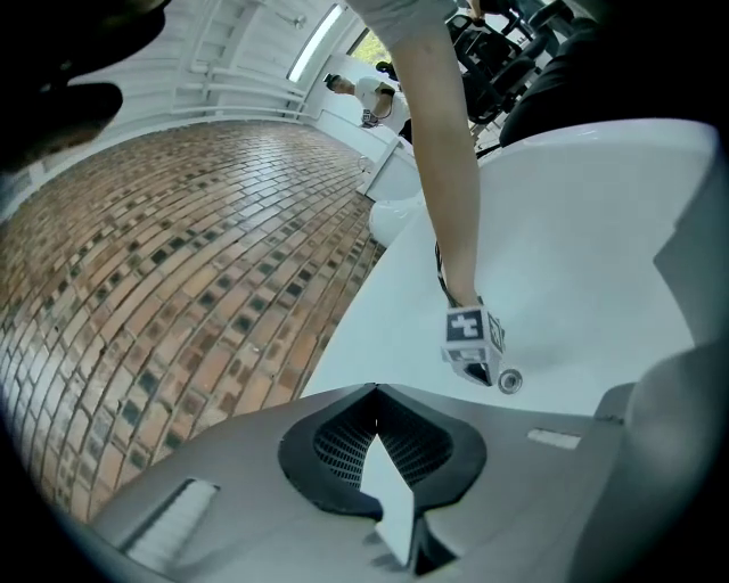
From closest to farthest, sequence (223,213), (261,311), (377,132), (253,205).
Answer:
(261,311)
(223,213)
(253,205)
(377,132)

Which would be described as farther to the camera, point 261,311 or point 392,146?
point 392,146

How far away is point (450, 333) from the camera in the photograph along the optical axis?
0.219 m

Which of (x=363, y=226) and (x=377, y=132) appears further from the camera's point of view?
(x=377, y=132)

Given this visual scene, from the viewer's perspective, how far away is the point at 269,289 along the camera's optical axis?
48.7 centimetres

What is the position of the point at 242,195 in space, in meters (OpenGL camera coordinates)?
(-0.567, 0.442, -0.627)

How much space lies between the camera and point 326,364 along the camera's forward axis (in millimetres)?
401

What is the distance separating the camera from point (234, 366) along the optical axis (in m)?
0.328

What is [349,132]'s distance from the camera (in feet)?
7.495

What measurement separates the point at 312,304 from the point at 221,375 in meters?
0.324

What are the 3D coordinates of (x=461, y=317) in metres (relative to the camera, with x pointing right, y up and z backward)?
(0.135, -0.037, -0.223)

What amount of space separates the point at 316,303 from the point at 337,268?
0.204 meters

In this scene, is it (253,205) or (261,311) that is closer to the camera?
(261,311)

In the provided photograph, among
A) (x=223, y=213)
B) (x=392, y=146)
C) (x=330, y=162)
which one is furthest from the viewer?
(x=330, y=162)

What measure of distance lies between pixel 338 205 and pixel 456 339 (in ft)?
3.432

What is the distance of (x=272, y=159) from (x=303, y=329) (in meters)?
1.219

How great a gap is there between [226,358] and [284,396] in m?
0.167

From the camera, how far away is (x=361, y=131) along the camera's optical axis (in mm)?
2241

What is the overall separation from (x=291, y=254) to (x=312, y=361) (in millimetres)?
394

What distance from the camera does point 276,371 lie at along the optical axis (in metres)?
0.375

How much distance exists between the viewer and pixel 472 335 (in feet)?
0.655

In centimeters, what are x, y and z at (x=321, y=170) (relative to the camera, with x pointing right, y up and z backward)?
(-36.3, 100.1, -122.3)

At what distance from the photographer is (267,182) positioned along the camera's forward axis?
0.769 meters
